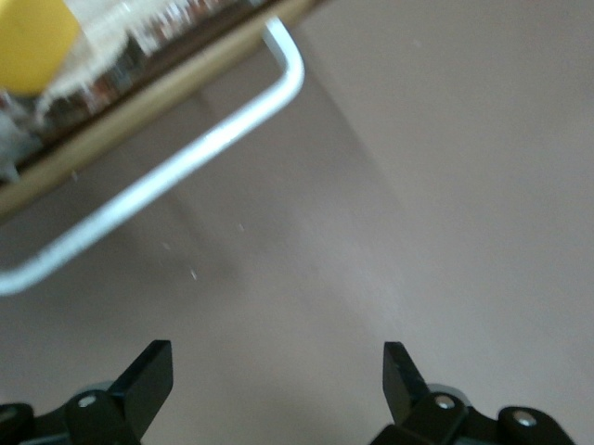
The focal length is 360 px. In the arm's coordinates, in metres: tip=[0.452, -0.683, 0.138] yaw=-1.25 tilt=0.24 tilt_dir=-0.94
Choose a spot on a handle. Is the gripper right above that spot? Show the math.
Handle: pixel (72, 246)
Going straight down, the gripper lands at: (248, 297)
Gap right in the image ≈ -0.083 m
Gap up in the image ≈ 0.056 m
Image right, in the arm's axes = (cos(yaw), sin(yaw)) = (cos(-1.25), sin(-1.25)) = (0.315, -0.949)
Image up, in the arm's axes = (-sin(yaw), cos(yaw)) = (0.949, 0.315)
Move = gap right × image right + gap up × image up = -0.083 × (0.315, -0.949) + 0.056 × (0.949, 0.315) = (0.027, 0.096) m
New position = tip + move = (0.452, -0.683) + (0.027, 0.096) = (0.479, -0.587) m
Length of the move = √(0.027² + 0.096²) = 0.100 m
Lined up (within 0.02 m)? 0.100 ≥ 0.02, so no
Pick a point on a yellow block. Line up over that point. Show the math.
Yellow block: pixel (38, 28)
Going straight down, the gripper lands at: (248, 297)
Gap right in the image ≈ -0.092 m
Gap up in the image ≈ 0.143 m
Image right, in the arm's axes = (cos(yaw), sin(yaw)) = (cos(-1.25), sin(-1.25)) = (0.315, -0.949)
Image up, in the arm's axes = (-sin(yaw), cos(yaw)) = (0.949, 0.315)
Move = gap right × image right + gap up × image up = -0.092 × (0.315, -0.949) + 0.143 × (0.949, 0.315) = (0.107, 0.132) m
New position = tip + move = (0.452, -0.683) + (0.107, 0.132) = (0.559, -0.551) m
Length of the move = √(0.107² + 0.132²) = 0.170 m
Lined up before moving (within 0.02 m)? 0.170 ≥ 0.02, so no
